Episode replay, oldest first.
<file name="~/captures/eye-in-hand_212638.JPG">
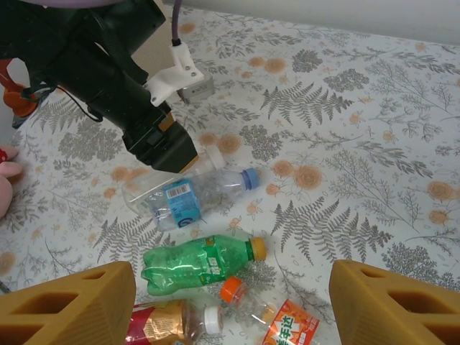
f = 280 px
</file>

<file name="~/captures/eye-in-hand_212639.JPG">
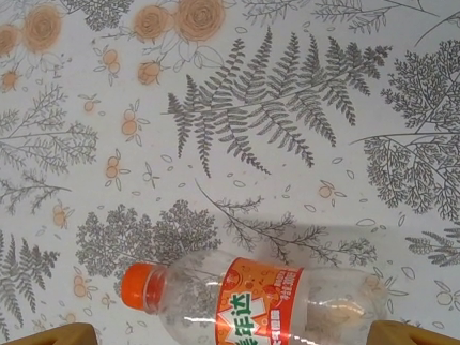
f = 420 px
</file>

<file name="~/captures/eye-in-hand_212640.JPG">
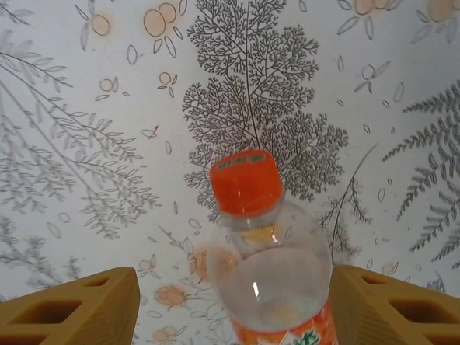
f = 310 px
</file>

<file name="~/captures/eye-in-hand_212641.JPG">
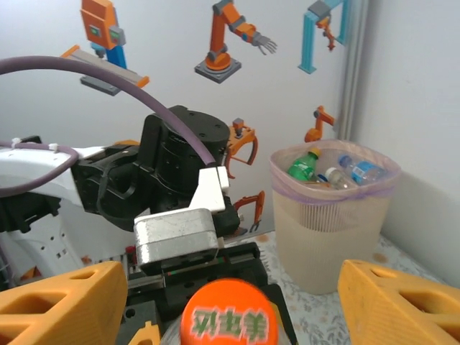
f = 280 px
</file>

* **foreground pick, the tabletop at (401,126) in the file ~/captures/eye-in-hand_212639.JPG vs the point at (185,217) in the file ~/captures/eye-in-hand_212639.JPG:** The tabletop at (401,126) in the file ~/captures/eye-in-hand_212639.JPG
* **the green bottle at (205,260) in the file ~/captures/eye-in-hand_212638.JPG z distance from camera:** 352 millimetres
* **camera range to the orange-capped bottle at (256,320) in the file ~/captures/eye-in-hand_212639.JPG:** 220 millimetres
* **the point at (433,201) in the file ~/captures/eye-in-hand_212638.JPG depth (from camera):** 378 millimetres
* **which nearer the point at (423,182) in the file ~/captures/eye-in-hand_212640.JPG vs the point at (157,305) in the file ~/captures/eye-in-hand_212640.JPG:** The point at (423,182) in the file ~/captures/eye-in-hand_212640.JPG
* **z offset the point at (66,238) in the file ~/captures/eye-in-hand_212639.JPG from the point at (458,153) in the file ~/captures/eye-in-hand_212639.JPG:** 85 millimetres
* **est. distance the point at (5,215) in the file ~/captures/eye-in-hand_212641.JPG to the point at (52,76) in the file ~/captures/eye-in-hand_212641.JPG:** 349 millimetres
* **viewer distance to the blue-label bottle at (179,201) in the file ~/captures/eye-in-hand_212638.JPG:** 382 millimetres
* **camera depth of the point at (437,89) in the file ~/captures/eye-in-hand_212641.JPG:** 668 millimetres
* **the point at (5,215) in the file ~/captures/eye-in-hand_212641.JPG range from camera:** 393 millimetres
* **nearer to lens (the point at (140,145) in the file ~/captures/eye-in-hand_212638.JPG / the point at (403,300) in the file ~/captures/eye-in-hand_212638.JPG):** The point at (403,300) in the file ~/captures/eye-in-hand_212638.JPG
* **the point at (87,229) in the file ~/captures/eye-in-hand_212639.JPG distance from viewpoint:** 330 millimetres
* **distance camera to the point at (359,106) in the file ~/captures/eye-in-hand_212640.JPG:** 158 millimetres
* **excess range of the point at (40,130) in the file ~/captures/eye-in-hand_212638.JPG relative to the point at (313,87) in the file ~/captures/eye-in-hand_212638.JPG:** 113 millimetres
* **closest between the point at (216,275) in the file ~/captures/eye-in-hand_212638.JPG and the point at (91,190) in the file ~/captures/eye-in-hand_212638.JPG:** The point at (216,275) in the file ~/captures/eye-in-hand_212638.JPG
